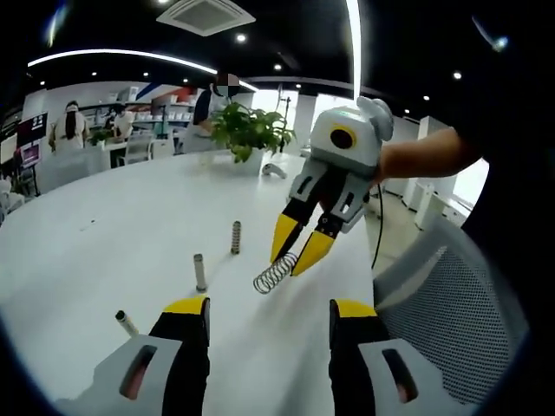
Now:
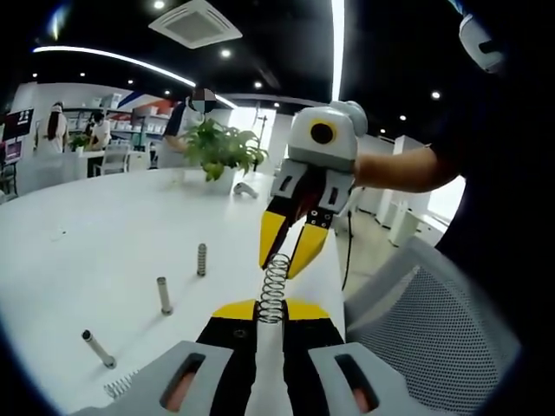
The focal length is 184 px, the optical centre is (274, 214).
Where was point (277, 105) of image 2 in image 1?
[299, 86]
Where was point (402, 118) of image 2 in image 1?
[426, 98]
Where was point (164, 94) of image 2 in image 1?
[182, 83]
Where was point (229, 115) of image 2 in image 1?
[251, 98]
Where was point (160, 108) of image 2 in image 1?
[180, 96]
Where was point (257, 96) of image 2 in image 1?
[278, 78]
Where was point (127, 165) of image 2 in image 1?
[151, 153]
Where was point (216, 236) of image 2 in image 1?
[247, 214]
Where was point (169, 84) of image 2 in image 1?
[186, 72]
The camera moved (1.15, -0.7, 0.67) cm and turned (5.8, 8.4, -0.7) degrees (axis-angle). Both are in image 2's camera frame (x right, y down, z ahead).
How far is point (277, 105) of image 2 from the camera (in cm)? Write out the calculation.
Match in image 1: (299, 86)
Lens distortion: too large to triangulate
Estimated depth ≈ 473.1 cm
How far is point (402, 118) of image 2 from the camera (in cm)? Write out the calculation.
Match in image 1: (426, 98)
Lens distortion: too large to triangulate
Estimated depth ≈ 316.2 cm
